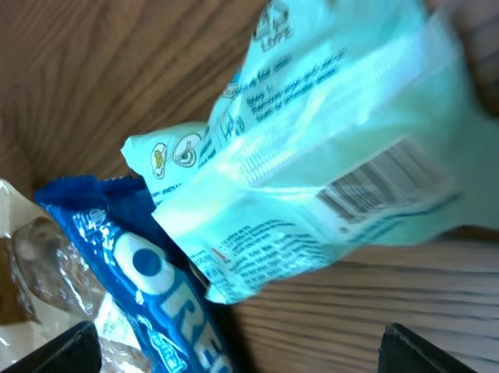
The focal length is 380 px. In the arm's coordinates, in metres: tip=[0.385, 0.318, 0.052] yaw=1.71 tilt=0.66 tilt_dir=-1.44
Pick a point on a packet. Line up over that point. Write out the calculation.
Packet: pixel (333, 150)
Spot straight below the gripper: (336, 249)
Gap right in the picture ≈ 0.012 m
Gap up in the picture ≈ 0.048 m
Picture right, in the arm's axes = (cos(yaw), sin(yaw)) = (cos(1.71), sin(1.71)) = (-0.139, 0.990)
Picture up, in the arm's axes = (-sin(yaw), cos(yaw)) = (-0.990, -0.139)
Move = gap right × picture right + gap up × picture up = 0.012 × (-0.139, 0.990) + 0.048 × (-0.990, -0.139) = (-0.049, 0.005) m
Target = tip + move = (0.385, 0.318) + (-0.049, 0.005) = (0.336, 0.323) m
Length of the move = √((-0.049)² + 0.005²) = 0.049 m
Lined up already (within 0.02 m)? 0.049 ≥ 0.02, so no
